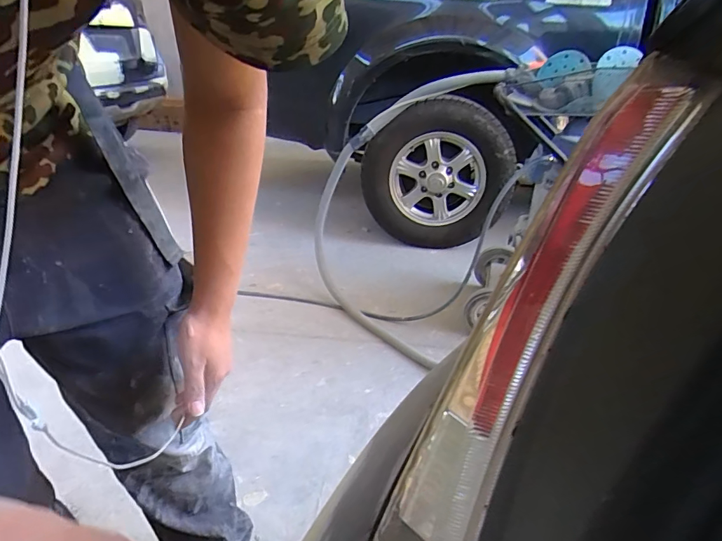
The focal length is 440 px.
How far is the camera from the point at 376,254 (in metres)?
1.973

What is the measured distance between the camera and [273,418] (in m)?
1.212

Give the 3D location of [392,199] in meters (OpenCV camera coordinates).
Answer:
(0.136, -0.308, 1.916)

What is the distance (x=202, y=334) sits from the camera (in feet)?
1.632

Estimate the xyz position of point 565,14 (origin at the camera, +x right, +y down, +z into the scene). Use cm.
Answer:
(84.3, -105.2, 182.8)

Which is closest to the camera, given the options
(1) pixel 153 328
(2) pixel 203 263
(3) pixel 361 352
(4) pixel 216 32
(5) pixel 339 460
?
(4) pixel 216 32

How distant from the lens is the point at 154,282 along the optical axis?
1.796 feet

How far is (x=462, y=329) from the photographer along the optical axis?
1429mm

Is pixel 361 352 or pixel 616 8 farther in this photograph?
pixel 616 8

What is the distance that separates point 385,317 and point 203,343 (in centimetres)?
112.6

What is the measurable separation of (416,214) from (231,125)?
1593 millimetres

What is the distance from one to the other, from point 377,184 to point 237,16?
162.4cm

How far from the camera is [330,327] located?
1.522m

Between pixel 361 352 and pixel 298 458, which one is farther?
pixel 361 352

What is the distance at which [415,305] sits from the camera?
5.390 ft

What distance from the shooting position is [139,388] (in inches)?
22.38

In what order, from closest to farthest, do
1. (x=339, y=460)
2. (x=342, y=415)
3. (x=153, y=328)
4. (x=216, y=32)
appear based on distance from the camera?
(x=216, y=32) < (x=153, y=328) < (x=339, y=460) < (x=342, y=415)

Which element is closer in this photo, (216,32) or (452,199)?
(216,32)

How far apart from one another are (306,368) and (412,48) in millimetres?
1336

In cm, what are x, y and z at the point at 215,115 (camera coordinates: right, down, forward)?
(-13.5, -14.4, 41.3)

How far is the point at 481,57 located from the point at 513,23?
2.461 feet

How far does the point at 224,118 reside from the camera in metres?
0.412

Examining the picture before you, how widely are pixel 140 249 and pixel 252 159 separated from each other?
19.2 cm
